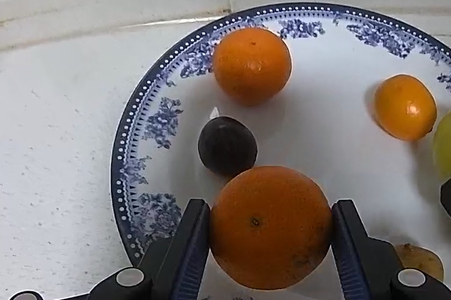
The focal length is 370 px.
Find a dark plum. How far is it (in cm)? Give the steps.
Location: (226, 146)
Edge pixels: (206, 168), (246, 127)
Span in the image = sqrt((246 - 206)^2 + (168 - 127)^2) = 57 px
Real span: about 2.6 cm
Depth = focal length * real span / span in the image = 370 * 2.6 / 57 = 16.9 cm
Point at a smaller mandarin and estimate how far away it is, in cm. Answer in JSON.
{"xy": [405, 108], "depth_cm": 17.4}
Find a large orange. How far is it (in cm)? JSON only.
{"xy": [269, 227], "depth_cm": 10.2}
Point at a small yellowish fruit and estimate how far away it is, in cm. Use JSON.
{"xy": [420, 259], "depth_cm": 12.8}
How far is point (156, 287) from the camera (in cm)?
7.5
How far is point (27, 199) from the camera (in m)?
0.155
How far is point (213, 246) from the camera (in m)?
0.109
